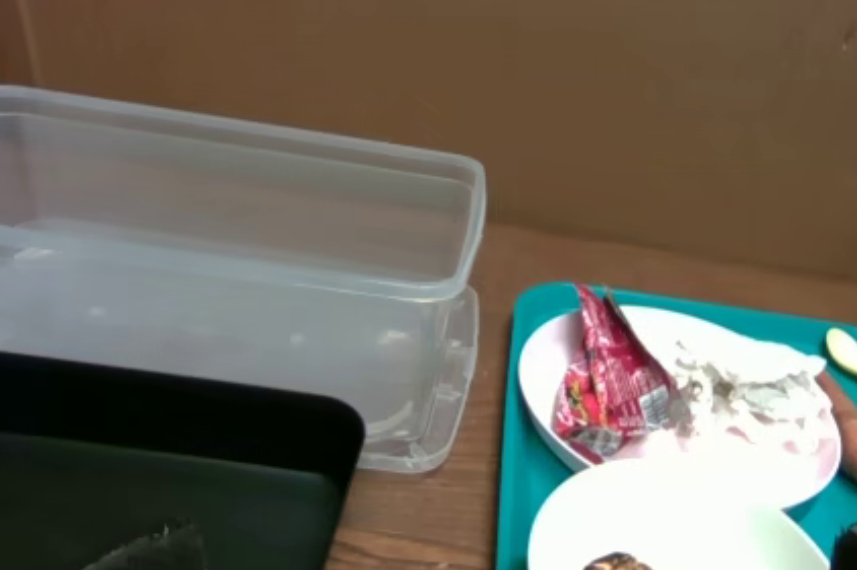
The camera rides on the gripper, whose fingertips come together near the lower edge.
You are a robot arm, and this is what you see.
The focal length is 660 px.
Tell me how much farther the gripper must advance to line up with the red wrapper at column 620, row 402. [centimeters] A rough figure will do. 23 centimeters
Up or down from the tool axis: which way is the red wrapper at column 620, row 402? down
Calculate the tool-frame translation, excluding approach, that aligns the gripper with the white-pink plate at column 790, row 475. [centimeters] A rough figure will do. right: 15 centimeters, then down: 16 centimeters
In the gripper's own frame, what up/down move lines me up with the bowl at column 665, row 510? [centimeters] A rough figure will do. down: 13 centimeters
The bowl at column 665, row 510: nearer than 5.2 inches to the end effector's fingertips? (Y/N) N
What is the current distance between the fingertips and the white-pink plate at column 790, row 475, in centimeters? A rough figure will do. 30 centimeters
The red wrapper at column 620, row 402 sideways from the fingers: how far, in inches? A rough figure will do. right: 2 inches
